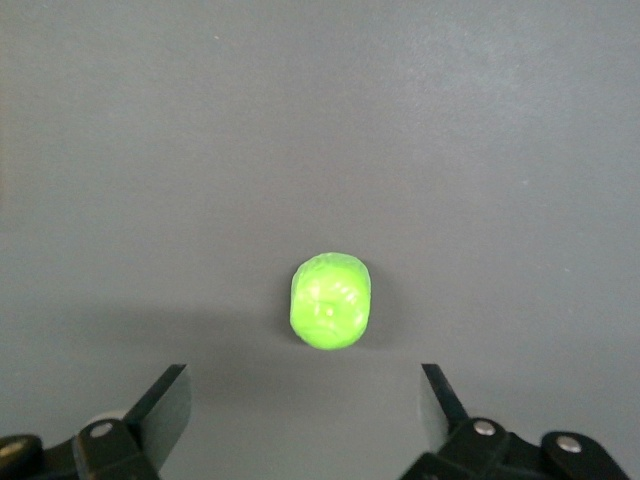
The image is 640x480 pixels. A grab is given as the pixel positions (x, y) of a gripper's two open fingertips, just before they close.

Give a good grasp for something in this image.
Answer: [[280, 296], [380, 304]]

